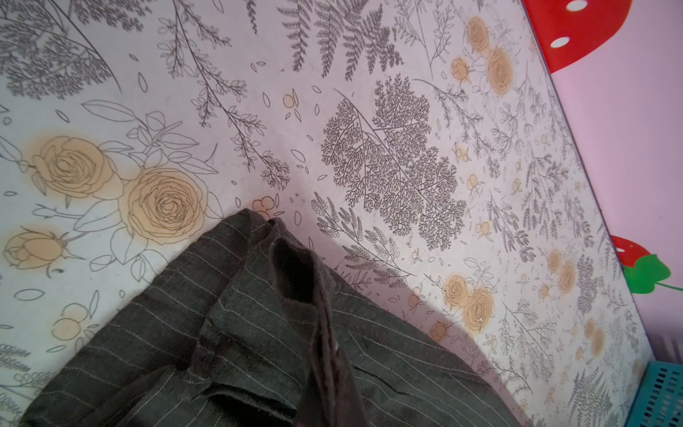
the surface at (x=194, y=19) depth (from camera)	13.0 centimeters
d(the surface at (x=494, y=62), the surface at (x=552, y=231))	19.7 centimeters
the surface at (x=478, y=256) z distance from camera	23.6 centimeters
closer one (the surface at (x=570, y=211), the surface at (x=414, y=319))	the surface at (x=414, y=319)
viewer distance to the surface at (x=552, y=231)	28.8 centimeters
